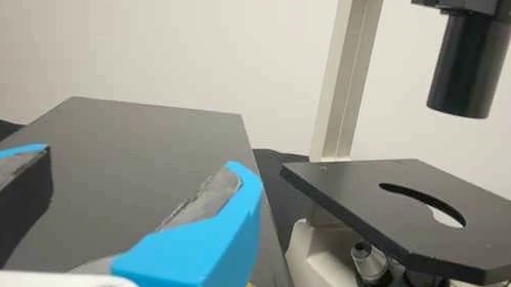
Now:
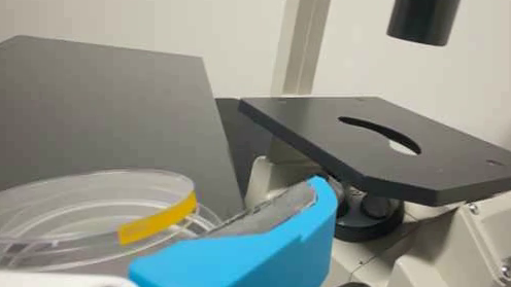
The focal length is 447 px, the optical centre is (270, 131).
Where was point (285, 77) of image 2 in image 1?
[324, 144]
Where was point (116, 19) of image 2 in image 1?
[161, 76]
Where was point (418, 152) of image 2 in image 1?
[463, 224]
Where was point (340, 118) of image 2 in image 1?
[381, 185]
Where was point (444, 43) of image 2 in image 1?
[485, 116]
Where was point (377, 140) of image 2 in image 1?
[420, 210]
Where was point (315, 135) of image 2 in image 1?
[358, 204]
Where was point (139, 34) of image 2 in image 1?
[181, 90]
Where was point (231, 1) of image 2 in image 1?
[268, 59]
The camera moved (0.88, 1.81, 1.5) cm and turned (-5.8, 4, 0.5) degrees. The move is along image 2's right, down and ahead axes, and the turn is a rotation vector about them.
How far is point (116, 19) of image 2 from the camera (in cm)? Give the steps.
Match in image 1: (161, 76)
Lens distortion: small
With the camera's turn undone = (161, 76) rotated by (5.8, -4, -0.5) degrees = (124, 29)
Disparity in y = 29 − 19 = 10 px
Pixels from centre = 29 − 131 = -102 px
Depth = (focal length × move down − pixels from centre × move ahead) ÷ disparity = (447 × 1.81 − (-102) × 1.5) ÷ 10 = (809.07 − (-153)) ÷ 10 = 962.07 ÷ 10 = 96.2 cm
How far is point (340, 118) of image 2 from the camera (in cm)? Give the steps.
Match in image 1: (381, 185)
Lens distortion: small
With the camera's turn undone = (381, 185) rotated by (5.8, -4, -0.5) degrees = (348, 138)
Disparity in y = 138 − 118 = 20 px
Pixels from centre = 138 − 131 = 7 px
Depth = (focal length × move down − pixels from centre × move ahead) ÷ disparity = (447 × 1.81 − 7 × 1.5) ÷ 20 = (809.07 − 10.5) ÷ 20 = 798.57 ÷ 20 = 39.9 cm
